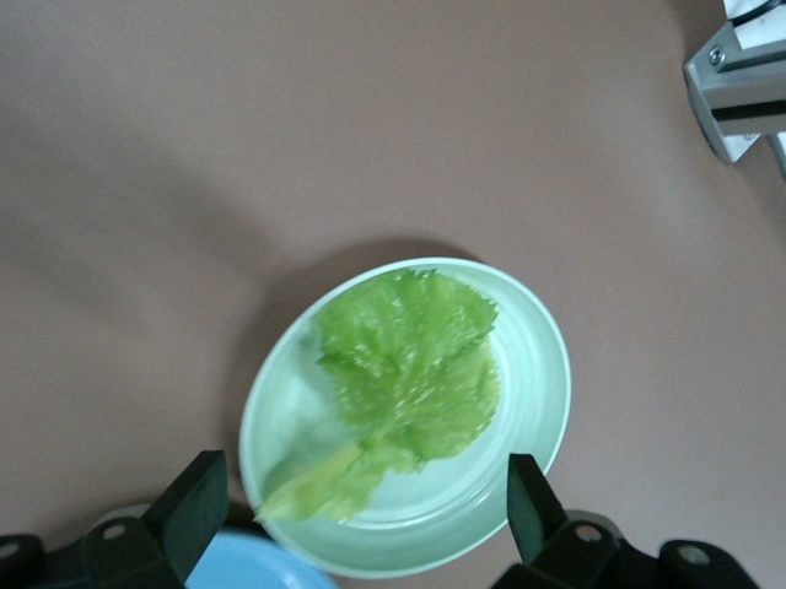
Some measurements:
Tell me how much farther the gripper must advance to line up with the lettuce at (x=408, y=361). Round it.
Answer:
0.10 metres
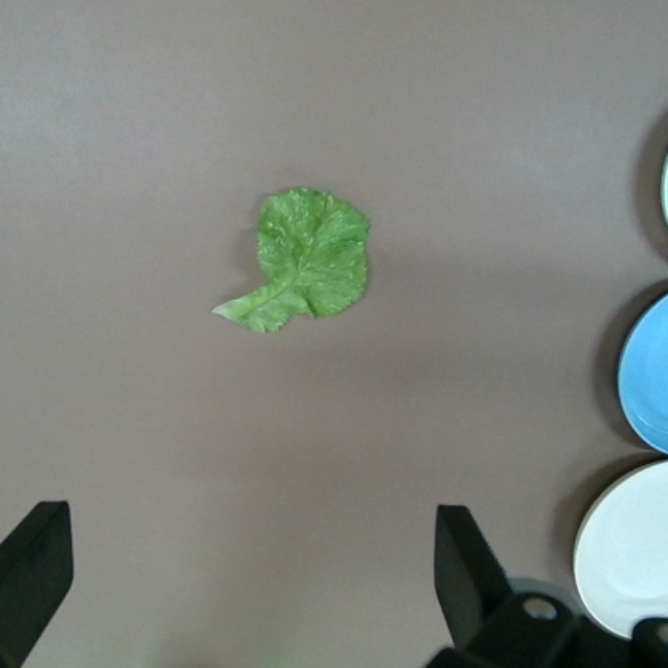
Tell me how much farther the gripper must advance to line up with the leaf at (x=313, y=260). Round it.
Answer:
0.44 metres
